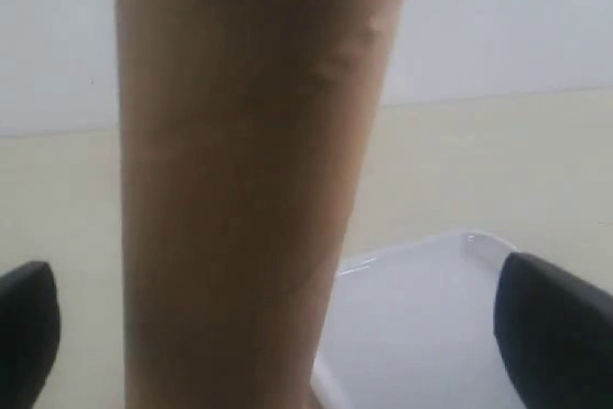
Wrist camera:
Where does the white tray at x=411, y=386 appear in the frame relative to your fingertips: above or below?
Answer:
below
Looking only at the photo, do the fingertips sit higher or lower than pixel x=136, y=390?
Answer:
higher
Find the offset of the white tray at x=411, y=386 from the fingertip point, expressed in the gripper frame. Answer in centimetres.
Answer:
7 to the right, 14 down, 14 forward
